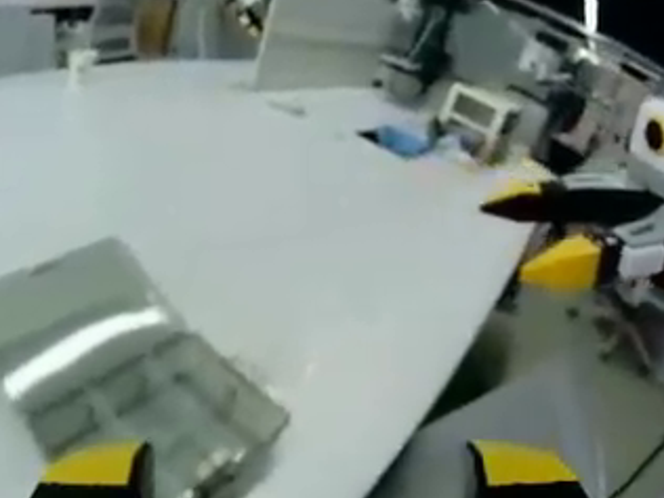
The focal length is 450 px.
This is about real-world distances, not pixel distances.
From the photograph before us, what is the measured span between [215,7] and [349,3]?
1.596 ft

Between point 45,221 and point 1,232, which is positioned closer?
point 1,232

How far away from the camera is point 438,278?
65.4 centimetres

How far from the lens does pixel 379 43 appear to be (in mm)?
1619

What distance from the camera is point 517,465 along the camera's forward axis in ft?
0.296

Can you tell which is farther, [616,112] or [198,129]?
[616,112]

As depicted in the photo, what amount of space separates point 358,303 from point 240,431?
27.3 cm

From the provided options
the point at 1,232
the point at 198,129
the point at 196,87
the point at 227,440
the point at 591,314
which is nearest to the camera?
the point at 227,440

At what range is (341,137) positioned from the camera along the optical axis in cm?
108.3

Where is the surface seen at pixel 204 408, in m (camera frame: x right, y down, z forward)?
(-0.092, 0.118, 0.306)

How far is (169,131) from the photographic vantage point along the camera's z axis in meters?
0.819

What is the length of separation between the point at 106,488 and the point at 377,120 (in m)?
1.347

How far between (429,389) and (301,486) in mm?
189

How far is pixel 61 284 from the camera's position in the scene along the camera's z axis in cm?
32.9

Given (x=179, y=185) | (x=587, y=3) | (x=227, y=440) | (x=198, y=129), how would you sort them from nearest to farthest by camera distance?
(x=227, y=440), (x=179, y=185), (x=198, y=129), (x=587, y=3)

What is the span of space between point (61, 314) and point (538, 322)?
231.4 cm

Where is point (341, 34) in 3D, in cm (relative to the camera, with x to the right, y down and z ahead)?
(4.1, -72.1, 139.1)

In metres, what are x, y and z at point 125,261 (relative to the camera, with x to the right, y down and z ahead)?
(-0.189, 0.011, 0.381)

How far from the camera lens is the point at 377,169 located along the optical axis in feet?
3.147

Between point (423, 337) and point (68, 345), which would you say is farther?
point (423, 337)

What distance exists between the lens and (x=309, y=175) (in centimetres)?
82.8

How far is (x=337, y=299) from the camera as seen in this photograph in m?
0.538

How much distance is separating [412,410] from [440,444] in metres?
0.061
